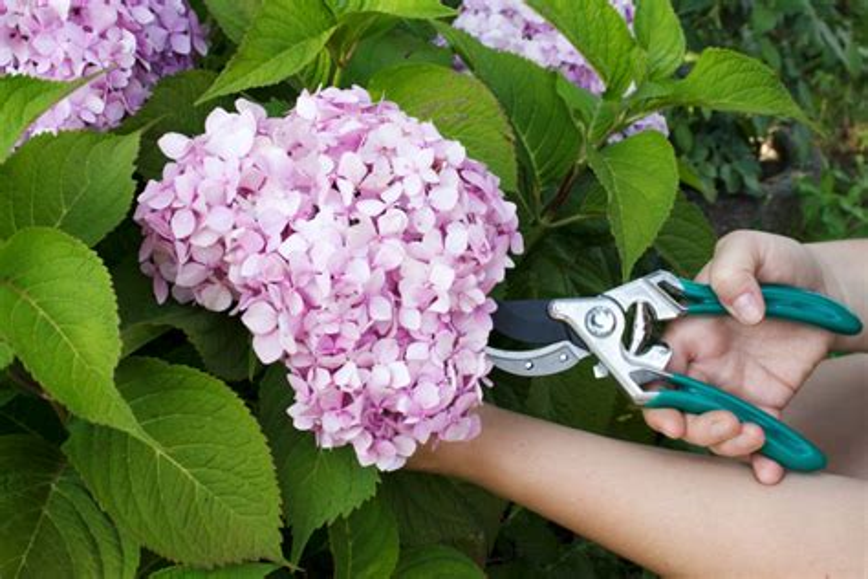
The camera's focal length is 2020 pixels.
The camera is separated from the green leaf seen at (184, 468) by 1029 mm.
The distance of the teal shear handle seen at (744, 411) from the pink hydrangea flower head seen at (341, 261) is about 277 mm.
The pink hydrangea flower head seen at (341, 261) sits 998 mm from the camera.
